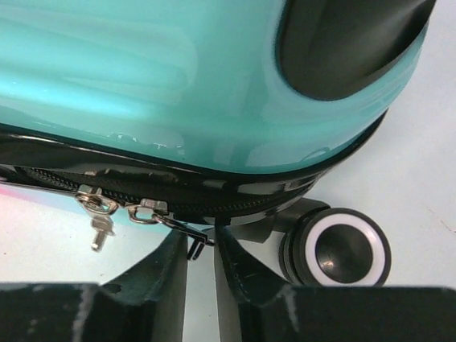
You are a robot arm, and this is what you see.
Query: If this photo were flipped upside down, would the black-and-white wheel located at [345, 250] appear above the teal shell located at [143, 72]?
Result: yes
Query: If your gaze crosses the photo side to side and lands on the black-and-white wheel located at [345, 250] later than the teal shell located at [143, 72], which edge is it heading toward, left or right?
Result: right
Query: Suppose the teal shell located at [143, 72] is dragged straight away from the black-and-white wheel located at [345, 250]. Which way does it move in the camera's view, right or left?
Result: left
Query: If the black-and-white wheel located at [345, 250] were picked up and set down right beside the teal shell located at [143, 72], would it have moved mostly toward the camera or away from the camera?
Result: toward the camera
